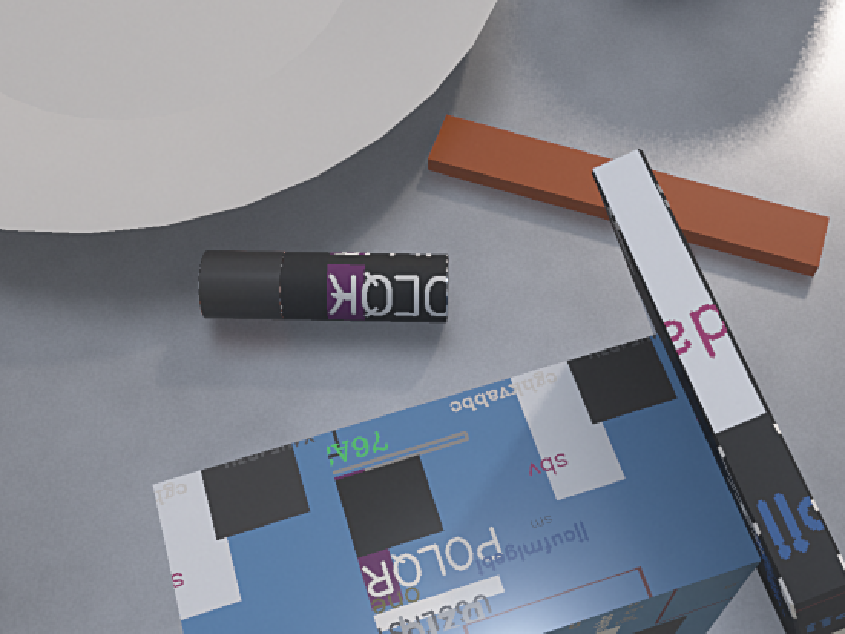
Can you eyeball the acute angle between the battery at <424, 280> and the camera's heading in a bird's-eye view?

85°

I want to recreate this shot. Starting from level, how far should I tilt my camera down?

62°

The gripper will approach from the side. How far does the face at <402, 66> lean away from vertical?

67°

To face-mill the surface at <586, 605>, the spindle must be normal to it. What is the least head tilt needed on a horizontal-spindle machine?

90°

